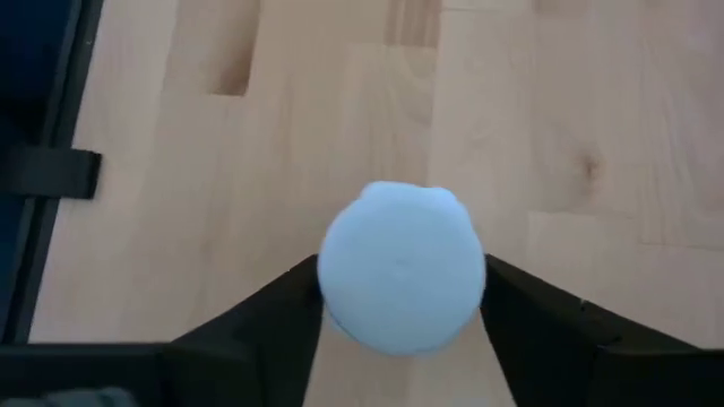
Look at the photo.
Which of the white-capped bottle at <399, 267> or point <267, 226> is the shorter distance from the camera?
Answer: the white-capped bottle at <399, 267>
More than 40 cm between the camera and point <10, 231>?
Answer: no
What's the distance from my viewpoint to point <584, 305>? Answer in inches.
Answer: 2.8 in
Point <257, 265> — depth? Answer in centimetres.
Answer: 17.5 cm
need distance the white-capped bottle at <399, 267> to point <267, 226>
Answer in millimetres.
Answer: 107 mm
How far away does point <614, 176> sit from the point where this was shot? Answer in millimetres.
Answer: 166 mm
